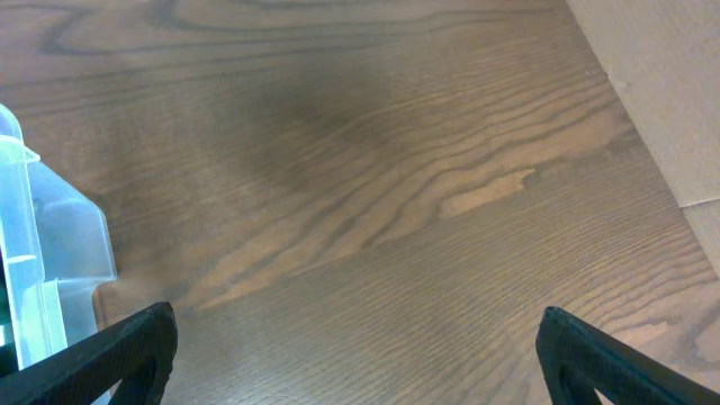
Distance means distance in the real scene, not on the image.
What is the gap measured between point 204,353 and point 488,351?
0.24 meters

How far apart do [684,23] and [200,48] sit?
0.48 metres

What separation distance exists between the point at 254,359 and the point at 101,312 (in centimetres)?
12.0

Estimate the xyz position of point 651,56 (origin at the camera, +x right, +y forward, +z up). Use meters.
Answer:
(0.320, 0.392, 0.157)

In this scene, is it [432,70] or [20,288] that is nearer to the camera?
[20,288]

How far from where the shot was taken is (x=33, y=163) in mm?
185

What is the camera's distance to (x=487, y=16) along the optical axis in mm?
426

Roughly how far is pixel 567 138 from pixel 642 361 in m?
0.39

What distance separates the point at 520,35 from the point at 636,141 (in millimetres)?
182

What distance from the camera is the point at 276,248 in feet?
1.02

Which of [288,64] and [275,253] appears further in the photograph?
[288,64]

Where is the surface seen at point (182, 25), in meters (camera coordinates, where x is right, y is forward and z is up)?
(-0.166, 0.346, 0.168)

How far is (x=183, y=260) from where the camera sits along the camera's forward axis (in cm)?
29.3

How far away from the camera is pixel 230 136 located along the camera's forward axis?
0.33 m

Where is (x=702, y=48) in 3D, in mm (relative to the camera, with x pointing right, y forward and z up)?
(338, 355, 149)

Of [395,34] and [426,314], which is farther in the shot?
[395,34]

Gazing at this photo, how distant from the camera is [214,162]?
318 mm

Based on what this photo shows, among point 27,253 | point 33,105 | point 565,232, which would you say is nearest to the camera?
point 27,253

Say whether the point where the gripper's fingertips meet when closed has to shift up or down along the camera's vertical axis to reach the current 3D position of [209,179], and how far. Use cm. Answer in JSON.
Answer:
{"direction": "up", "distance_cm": 5.3}

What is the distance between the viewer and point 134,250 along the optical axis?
28.8 centimetres

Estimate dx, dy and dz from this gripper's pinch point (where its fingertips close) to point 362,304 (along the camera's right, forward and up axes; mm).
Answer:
(5, 217, -53)

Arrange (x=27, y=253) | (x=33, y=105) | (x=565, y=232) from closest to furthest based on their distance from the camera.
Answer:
(x=27, y=253) → (x=33, y=105) → (x=565, y=232)

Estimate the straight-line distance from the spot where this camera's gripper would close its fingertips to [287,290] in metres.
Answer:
0.22

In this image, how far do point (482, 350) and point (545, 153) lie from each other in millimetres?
216

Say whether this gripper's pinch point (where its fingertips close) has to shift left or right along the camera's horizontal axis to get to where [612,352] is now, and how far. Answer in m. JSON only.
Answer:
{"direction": "right", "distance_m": 0.050}

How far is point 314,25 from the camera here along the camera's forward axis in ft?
1.23

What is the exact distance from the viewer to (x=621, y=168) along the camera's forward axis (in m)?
0.41
